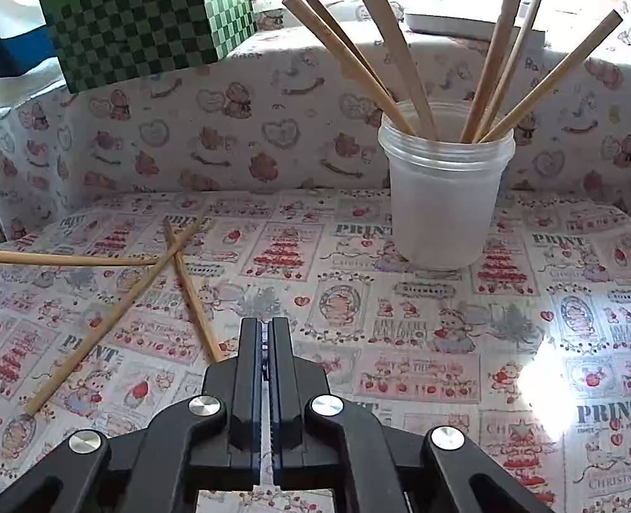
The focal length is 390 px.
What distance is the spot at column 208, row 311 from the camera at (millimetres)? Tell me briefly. The spot at column 208, row 311 sits about 269 millimetres away.
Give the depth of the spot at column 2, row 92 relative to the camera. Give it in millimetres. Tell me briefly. The depth is 337 millimetres.
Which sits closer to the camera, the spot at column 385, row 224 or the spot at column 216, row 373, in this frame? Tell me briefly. The spot at column 216, row 373 is closest.
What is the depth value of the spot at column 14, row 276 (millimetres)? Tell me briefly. 327 millimetres.
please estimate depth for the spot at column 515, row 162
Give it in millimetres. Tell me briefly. Roughly 329 millimetres.
